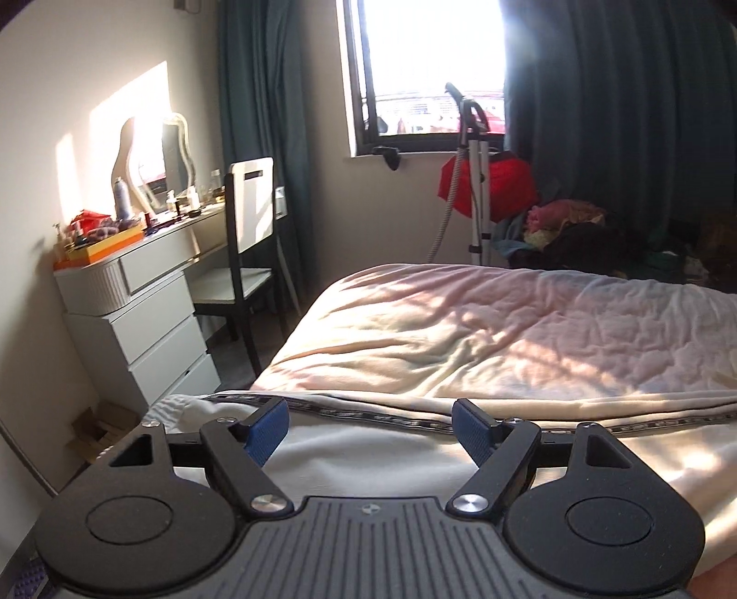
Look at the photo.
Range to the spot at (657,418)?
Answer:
Maybe 300 millimetres.
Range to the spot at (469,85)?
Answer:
Maybe 1413 millimetres.
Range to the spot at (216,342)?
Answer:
Maybe 1765 millimetres.
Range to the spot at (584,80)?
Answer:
Maybe 1079 millimetres.
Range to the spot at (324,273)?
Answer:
Maybe 2010 millimetres.
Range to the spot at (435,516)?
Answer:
Maybe 57 millimetres.
